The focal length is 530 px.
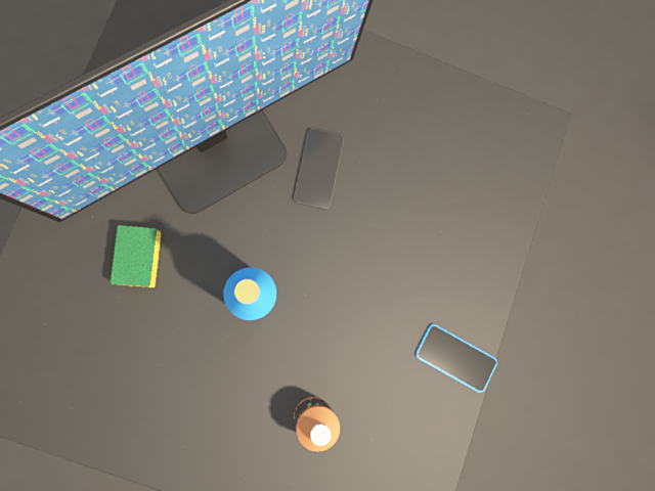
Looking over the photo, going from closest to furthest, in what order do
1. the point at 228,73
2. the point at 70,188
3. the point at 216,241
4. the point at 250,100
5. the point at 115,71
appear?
the point at 115,71
the point at 228,73
the point at 70,188
the point at 250,100
the point at 216,241

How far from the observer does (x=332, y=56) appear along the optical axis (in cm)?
86.9

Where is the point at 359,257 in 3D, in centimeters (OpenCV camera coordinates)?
(6.0, 2.2, 98.9)

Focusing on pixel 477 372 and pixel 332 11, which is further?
pixel 477 372

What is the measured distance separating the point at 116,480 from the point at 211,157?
1081mm

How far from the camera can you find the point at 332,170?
3.259 feet

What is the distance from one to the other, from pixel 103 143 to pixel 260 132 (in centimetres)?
34.7

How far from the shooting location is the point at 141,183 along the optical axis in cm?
96.1

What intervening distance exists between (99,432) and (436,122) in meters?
0.825

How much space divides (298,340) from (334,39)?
0.509m

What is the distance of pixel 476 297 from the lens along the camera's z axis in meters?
1.005

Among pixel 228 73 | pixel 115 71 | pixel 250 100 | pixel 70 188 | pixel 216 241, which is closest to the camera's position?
pixel 115 71

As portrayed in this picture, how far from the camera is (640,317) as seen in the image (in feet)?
5.784

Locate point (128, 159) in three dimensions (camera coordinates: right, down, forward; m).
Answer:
(-0.290, -0.126, 0.780)

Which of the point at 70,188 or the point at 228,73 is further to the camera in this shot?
the point at 70,188

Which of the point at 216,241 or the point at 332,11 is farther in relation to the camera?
the point at 216,241

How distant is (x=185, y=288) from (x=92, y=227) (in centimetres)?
19.6

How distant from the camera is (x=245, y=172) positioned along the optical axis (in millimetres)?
973

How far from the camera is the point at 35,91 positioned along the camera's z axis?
1630 mm

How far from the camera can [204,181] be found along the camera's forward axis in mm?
963

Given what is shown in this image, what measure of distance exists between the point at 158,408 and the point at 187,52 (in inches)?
23.89

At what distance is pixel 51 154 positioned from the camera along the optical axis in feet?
2.096

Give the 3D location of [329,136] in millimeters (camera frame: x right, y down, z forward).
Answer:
(3, -204, 1000)
